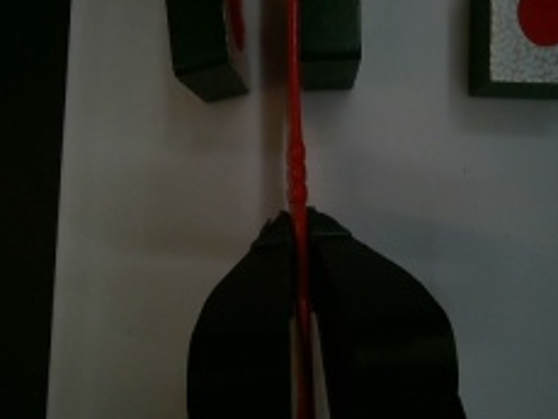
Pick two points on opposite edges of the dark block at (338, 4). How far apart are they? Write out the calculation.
Physical span: about 1.7 cm
Edges: (302, 5), (361, 4)
Apparent span = sqrt((361 - 302)^2 + (5 - 4)^2) = 59 px
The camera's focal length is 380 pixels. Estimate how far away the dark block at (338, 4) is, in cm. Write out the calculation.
Depth = focal length * physical span / apparent span = 380 * 1.7 / 59 = 10.9 cm
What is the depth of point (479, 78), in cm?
12.3
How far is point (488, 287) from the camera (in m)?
0.13
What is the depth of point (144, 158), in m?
0.14
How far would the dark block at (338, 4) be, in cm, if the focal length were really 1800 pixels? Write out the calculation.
Depth = focal length * physical span / apparent span = 1800 * 1.7 / 59 = 51.9 cm
